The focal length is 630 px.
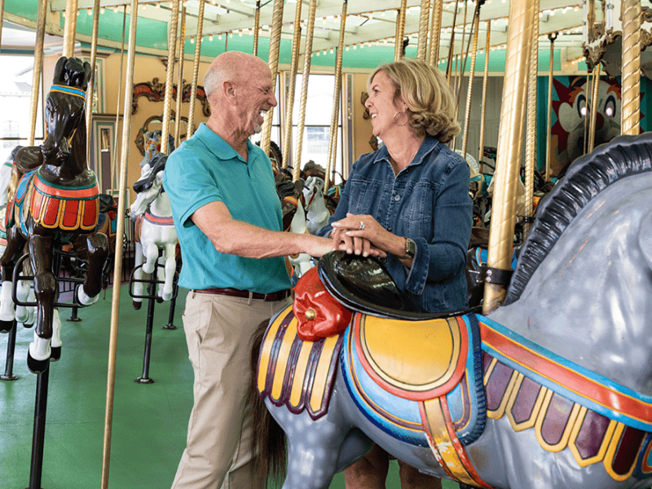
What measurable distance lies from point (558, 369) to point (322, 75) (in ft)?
41.1

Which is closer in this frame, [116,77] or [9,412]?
[9,412]

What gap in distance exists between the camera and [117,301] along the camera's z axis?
6.35ft

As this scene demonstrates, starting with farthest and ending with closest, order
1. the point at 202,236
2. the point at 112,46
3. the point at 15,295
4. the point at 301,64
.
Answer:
the point at 301,64
the point at 112,46
the point at 15,295
the point at 202,236

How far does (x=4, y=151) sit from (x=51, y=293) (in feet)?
29.3

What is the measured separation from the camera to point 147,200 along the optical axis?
4.65 meters

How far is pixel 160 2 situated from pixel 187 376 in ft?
17.1

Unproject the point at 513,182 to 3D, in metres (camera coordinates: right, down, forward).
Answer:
(0.42, -0.14, 1.42)

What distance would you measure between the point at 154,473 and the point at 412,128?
218 cm

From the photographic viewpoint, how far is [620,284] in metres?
1.13

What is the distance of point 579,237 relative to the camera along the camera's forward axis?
121 cm

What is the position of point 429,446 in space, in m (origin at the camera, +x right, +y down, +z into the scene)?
(0.23, 0.45, 1.39)

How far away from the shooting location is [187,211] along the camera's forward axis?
171 centimetres

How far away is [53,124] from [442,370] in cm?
198

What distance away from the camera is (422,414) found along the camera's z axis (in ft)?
4.46

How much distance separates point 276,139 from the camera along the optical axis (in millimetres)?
13381

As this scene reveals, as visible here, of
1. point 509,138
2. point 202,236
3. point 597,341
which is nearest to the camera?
point 597,341

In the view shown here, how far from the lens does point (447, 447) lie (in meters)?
1.36

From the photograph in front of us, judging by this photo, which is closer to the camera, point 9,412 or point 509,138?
point 509,138

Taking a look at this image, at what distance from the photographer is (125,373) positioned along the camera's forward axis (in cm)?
461

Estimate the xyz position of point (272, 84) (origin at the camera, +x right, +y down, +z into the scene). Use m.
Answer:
(-0.17, -0.51, 1.99)

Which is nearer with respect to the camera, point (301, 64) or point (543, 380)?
point (543, 380)

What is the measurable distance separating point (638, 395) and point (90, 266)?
249 cm
